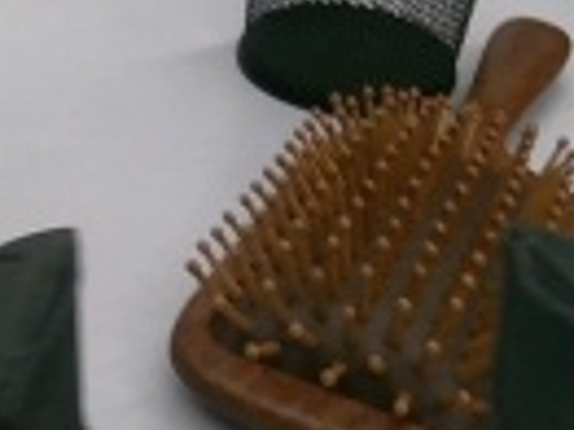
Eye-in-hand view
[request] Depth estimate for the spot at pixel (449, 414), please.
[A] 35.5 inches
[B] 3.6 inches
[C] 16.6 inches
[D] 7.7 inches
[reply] D
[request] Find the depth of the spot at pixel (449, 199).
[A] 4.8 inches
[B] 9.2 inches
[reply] B
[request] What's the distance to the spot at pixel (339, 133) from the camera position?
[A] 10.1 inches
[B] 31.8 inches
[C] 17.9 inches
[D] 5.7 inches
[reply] A
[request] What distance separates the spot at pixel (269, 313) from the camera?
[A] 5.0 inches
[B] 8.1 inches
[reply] B
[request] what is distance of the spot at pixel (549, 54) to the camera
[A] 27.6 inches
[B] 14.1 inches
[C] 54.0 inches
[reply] B
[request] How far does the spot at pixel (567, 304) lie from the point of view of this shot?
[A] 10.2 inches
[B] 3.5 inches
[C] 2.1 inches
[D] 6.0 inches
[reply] B
